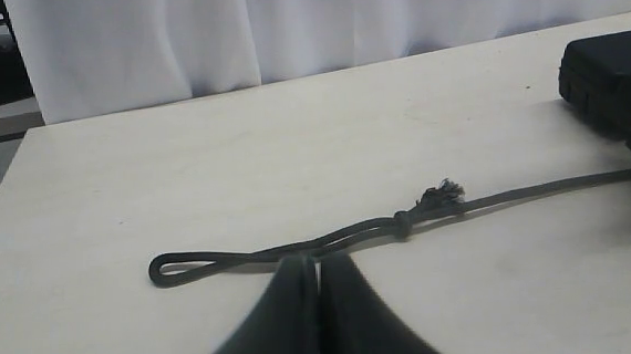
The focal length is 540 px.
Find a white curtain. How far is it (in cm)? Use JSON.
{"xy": [295, 0], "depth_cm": 64.9}
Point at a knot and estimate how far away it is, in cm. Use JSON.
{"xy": [402, 224], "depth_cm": 41.2}
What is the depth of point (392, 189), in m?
0.47
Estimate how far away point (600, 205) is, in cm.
41.5
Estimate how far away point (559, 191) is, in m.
0.43
